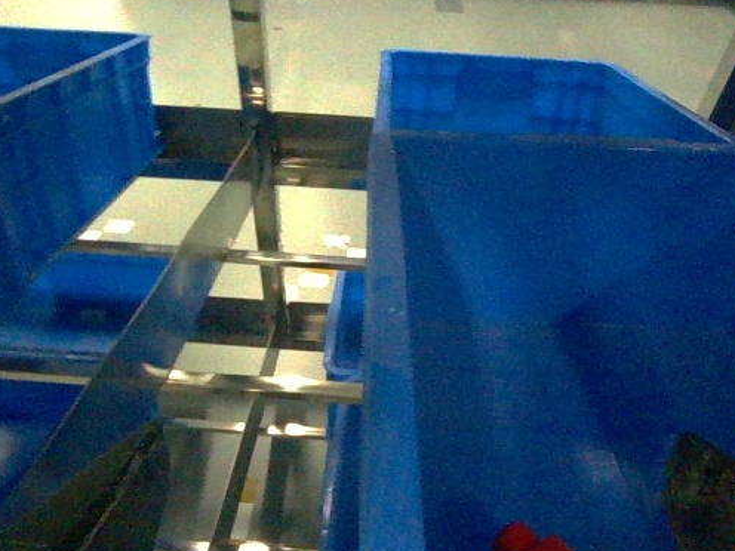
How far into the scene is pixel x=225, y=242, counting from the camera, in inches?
28.3
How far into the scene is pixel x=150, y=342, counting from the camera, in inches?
19.3
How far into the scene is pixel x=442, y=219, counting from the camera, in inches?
18.9
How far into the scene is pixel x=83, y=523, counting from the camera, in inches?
2.8
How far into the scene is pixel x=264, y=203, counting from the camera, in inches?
36.4
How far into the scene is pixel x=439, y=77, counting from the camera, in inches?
33.0
